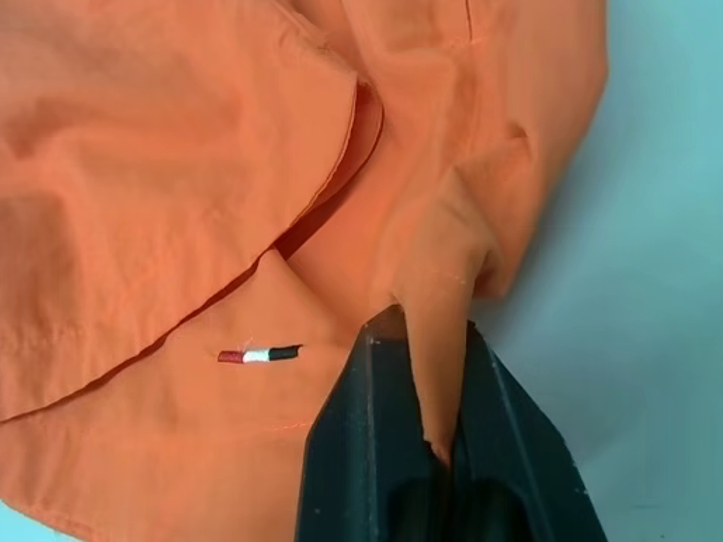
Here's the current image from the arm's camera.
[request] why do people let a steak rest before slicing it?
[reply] resting helps the meat hold on to its juices when it's cut.
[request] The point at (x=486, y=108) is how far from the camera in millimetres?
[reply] 117
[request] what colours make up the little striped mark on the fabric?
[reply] red, white and black
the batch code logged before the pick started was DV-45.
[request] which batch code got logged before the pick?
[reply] the batch code logged was DV-45.
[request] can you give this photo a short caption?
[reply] a dark gripper pinches a piece of orange fabric on a pale blue surface.
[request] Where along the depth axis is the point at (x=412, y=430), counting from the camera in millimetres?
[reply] 64
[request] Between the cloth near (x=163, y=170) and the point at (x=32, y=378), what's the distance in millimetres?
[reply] 71
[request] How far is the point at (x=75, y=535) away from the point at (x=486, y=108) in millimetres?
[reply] 146
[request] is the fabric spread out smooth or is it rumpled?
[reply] rumpled and partly folded over
